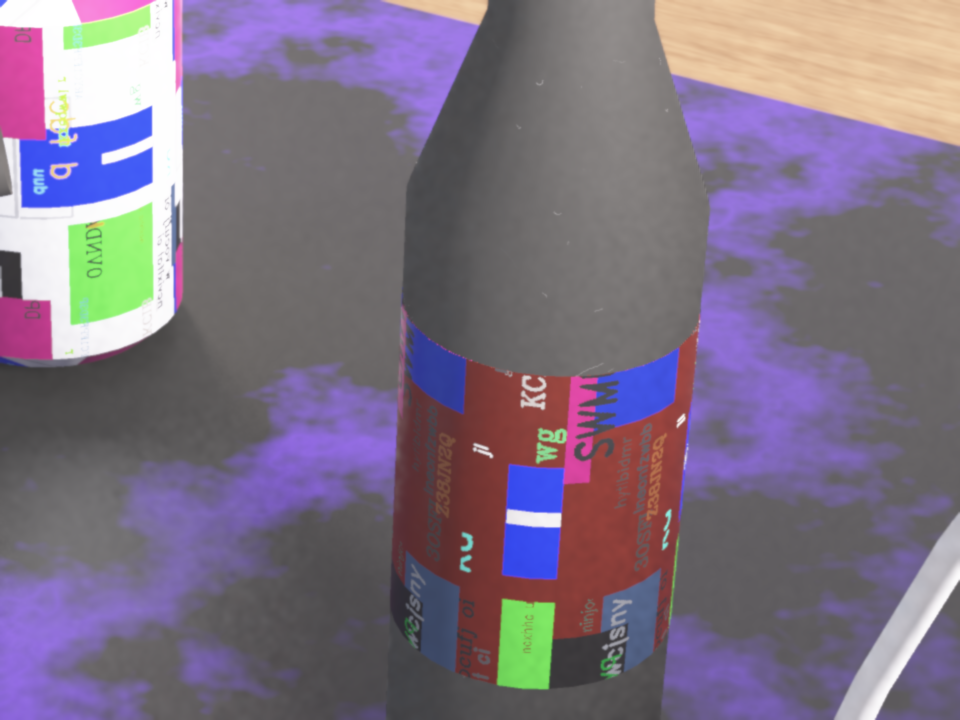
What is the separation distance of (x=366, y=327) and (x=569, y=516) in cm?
23.1

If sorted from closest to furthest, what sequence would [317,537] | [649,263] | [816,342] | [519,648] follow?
[649,263] < [519,648] < [317,537] < [816,342]

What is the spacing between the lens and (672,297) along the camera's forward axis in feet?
1.904

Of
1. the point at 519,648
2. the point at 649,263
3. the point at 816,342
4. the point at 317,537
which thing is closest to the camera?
the point at 649,263

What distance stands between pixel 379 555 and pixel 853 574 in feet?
0.377

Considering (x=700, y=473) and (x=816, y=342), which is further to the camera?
(x=816, y=342)

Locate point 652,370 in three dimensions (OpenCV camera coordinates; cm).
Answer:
(3.4, 0.2, 58.5)

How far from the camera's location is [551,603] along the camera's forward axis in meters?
0.605

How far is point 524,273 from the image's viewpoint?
0.567 m

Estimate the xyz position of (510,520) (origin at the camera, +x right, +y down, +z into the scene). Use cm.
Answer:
(0.6, 3.2, 59.6)

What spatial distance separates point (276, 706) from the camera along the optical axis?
26.46 inches

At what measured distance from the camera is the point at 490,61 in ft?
1.855

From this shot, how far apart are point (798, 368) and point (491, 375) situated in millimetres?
244

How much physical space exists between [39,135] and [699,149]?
0.245 metres

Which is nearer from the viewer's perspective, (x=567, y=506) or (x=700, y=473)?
(x=567, y=506)

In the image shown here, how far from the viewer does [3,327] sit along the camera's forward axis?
2.556 ft

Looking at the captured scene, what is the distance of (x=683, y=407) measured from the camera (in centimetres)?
60.2

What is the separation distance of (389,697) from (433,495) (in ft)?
0.210

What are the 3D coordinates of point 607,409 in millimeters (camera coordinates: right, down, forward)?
(25, 10, 584)

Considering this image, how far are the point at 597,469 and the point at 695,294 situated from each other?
0.039 meters

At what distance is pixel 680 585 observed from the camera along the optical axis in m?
0.720

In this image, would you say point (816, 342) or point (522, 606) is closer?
point (522, 606)

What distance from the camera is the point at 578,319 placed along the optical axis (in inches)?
22.50
